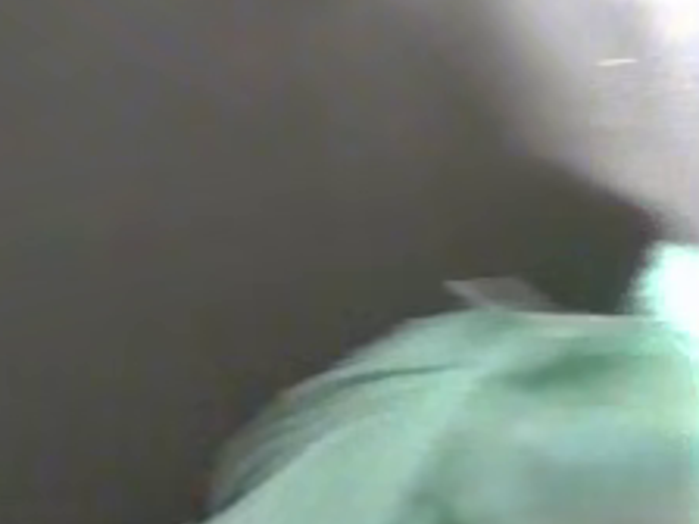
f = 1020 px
Input: What's the distance from my viewpoint to pixel column 132, row 145 in inches?
Output: 4.1
Input: How far into the scene is pixel column 659, row 138, counting from the camera in inches?
Output: 4.7
Input: Report the point-to-point distance between pixel column 132, row 145 and pixel column 7, row 79. (Unit: inches)
Output: 0.5
Input: What is the depth value of pixel column 541, row 4 in inches?
Output: 4.6
